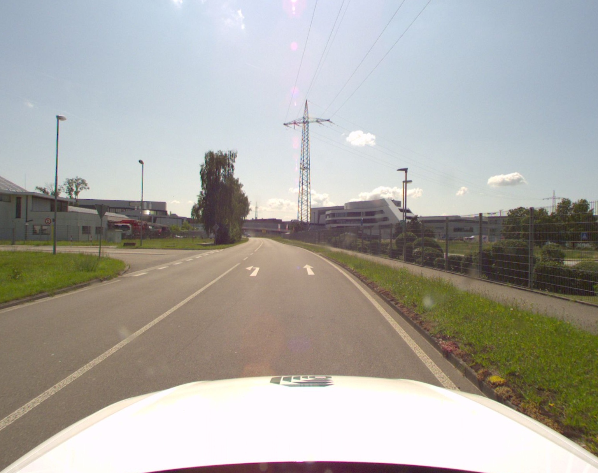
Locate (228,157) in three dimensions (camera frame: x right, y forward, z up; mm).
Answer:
(-10712, 57427, 11854)

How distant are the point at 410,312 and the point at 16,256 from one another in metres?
22.0

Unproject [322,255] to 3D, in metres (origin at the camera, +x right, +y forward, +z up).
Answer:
(1.64, 26.55, -1.31)

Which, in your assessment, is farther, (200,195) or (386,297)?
(200,195)

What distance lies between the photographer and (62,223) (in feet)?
175

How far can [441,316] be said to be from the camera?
5.81 m

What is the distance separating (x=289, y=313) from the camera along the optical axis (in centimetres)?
733

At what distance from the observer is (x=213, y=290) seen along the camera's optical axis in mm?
10598

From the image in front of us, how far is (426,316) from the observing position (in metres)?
6.14

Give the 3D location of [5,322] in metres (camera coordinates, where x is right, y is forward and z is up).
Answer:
(-5.24, 6.70, -1.52)

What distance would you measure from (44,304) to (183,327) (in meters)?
4.40

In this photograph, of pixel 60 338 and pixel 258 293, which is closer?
pixel 60 338

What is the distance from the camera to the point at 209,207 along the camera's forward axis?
56196 mm

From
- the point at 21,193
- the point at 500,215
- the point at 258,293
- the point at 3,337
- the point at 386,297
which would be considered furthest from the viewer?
the point at 21,193

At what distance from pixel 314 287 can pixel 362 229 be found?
20.3m

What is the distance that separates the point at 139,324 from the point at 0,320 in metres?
2.88

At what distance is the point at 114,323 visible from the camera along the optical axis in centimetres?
659

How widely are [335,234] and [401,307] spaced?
117ft

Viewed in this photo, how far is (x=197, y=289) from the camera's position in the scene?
35.2ft

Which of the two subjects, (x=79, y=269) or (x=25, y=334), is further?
(x=79, y=269)

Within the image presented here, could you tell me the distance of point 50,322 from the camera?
675cm

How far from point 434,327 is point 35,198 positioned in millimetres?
63814

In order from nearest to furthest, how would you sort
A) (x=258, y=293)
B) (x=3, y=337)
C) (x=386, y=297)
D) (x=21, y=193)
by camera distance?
(x=3, y=337)
(x=386, y=297)
(x=258, y=293)
(x=21, y=193)
